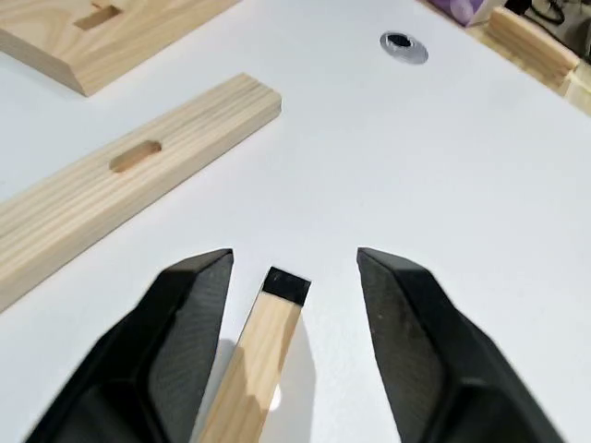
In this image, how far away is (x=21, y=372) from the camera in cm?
12.8

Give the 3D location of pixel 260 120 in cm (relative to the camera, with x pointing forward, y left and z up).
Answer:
(21.0, 2.6, 8.8)

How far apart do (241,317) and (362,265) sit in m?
0.08

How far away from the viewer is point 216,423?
0.12m

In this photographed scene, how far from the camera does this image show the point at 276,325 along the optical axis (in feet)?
0.45

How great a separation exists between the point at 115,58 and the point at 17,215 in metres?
0.14

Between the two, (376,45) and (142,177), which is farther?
(376,45)

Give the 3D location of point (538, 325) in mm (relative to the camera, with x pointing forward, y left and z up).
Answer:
(179, -156, -56)

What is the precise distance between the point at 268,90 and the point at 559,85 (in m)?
0.41

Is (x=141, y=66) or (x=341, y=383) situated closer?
(x=341, y=383)

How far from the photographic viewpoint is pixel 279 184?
19.6 cm

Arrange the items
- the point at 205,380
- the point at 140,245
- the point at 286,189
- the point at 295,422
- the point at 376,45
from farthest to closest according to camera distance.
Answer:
the point at 376,45 > the point at 286,189 > the point at 140,245 > the point at 295,422 > the point at 205,380

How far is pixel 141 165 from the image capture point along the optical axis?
0.538 feet

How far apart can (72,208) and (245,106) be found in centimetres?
12.5

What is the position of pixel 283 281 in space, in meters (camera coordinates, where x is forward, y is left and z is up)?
(0.147, 0.006, -0.023)

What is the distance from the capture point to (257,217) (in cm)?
18.1

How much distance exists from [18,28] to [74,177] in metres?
0.14

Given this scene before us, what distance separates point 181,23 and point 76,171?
164 millimetres

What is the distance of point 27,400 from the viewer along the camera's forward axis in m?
0.12

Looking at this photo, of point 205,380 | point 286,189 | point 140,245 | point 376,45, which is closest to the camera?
point 205,380

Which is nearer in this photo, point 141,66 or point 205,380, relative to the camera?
point 205,380

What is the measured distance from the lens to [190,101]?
0.636 feet

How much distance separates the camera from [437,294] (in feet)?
0.21
